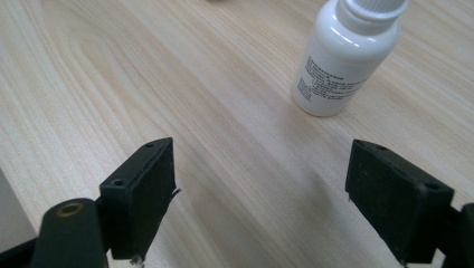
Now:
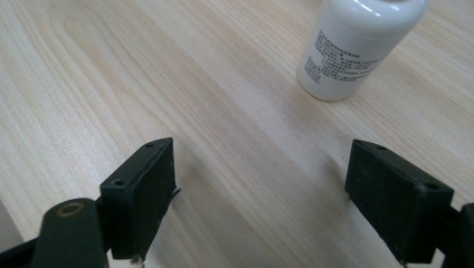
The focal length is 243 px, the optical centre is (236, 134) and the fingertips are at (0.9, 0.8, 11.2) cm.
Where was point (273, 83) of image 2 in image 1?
[269, 100]
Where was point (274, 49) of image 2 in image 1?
[271, 69]
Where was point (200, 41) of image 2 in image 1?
[204, 62]
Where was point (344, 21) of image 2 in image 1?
[328, 49]
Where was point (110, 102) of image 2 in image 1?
[121, 116]
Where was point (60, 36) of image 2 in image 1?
[78, 56]
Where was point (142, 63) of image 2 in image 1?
[151, 81]
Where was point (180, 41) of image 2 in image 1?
[185, 62]
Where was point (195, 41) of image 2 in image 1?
[199, 62]
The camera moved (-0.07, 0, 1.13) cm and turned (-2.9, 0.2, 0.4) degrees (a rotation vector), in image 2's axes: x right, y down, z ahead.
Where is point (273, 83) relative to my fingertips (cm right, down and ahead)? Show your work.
In image 1: (269, 100)
Lens distortion: small
Corrected for the turn = (269, 100) rotated by (2.9, -0.2, -0.4) degrees = (268, 87)
Shift in x = 268 − 273 = -5 px, too small to triangulate
Estimated depth ≈ 12.1 cm
Right of the camera = (x − centre x) × depth / focal length = (273 − 236) × 12.1 / 243 = 1.8 cm
Down from the camera = (y − centre y) × depth / focal length = (83 − 134) × 12.1 / 243 = -2.5 cm
Offset = (right, down, depth) − fingertips = (1.8, -2.5, 12.1) − (0.9, 0.8, 11.2) = (0.9, -3.3, 0.9) cm
Between the fingers? no
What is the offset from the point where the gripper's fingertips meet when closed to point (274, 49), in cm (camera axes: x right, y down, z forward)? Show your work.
In image 1: (271, 69)
Lens distortion: small
Corrected for the turn = (271, 69) rotated by (2.9, -0.2, -0.4) degrees = (270, 55)
Shift in y = 55 − 49 = 6 px, too small to triangulate
Estimated depth ≈ 12.8 cm
Right of the camera = (x − centre x) × depth / focal length = (274 − 236) × 12.8 / 243 = 2.0 cm
Down from the camera = (y − centre y) × depth / focal length = (49 − 134) × 12.8 / 243 = -4.5 cm
Offset = (right, down, depth) − fingertips = (2.0, -4.5, 12.8) − (0.9, 0.8, 11.2) = (1.1, -5.3, 1.6) cm
Between the fingers? no
